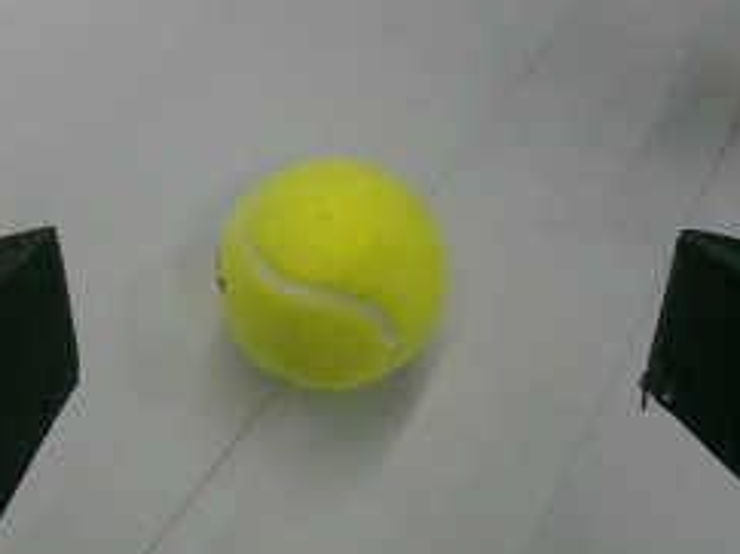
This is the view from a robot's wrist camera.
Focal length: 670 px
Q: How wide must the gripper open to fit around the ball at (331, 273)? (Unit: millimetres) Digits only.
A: 63
